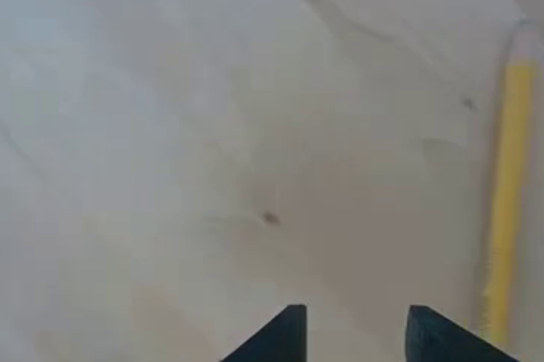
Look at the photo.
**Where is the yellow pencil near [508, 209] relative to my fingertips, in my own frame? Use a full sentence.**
In gripper coordinates, the offset from the fingertips to the yellow pencil near [508, 209] is 56 millimeters to the right, 13 millimeters up and 55 millimeters forward.

